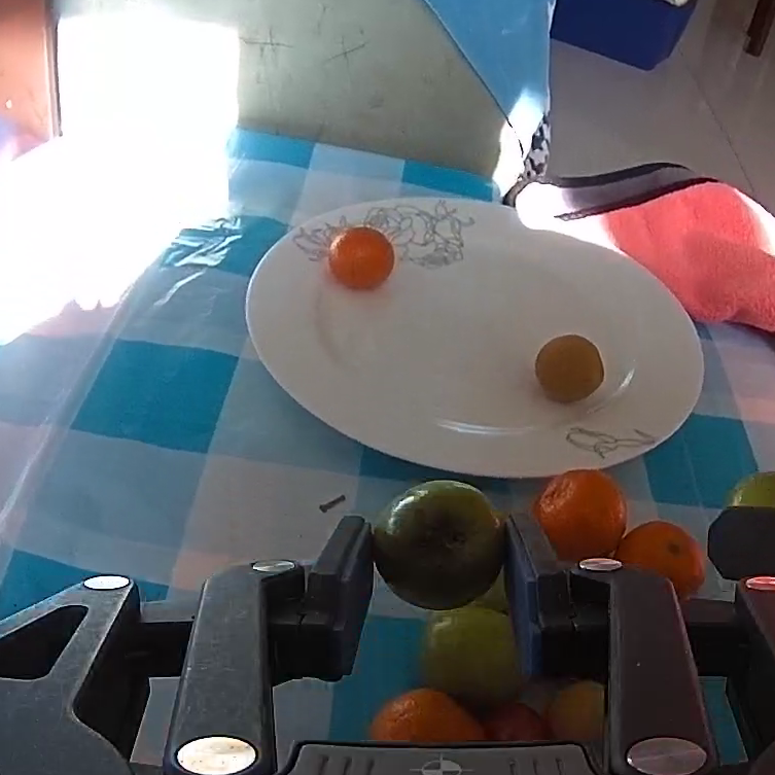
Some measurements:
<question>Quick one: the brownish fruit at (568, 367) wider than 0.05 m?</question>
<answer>no</answer>
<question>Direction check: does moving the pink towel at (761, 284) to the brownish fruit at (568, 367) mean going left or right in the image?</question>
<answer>left</answer>
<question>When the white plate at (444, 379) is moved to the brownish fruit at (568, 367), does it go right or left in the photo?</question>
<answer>right</answer>
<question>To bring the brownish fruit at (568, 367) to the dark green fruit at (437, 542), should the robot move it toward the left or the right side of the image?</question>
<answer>left</answer>
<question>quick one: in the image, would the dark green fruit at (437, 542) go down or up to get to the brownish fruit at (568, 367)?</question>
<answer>up</answer>
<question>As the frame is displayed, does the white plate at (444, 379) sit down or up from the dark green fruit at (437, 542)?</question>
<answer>up</answer>
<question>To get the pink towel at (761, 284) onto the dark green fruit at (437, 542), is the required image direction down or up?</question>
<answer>down</answer>
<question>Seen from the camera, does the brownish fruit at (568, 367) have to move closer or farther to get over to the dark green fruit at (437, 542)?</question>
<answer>closer</answer>
